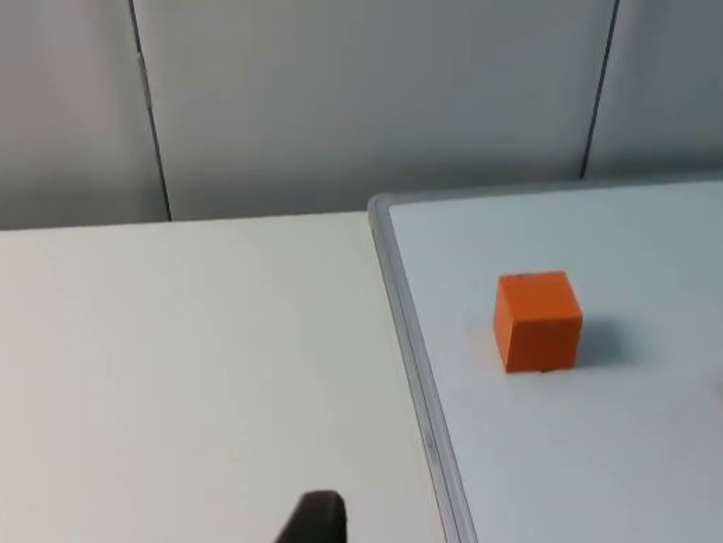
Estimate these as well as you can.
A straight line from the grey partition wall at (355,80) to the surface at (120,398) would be 33.8 cm long.
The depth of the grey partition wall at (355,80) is 75.4 cm.
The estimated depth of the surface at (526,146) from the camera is 80.6 cm.
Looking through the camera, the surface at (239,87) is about 75.1 cm away.
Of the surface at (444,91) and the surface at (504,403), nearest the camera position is the surface at (504,403).
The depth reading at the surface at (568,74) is 76.6 cm.
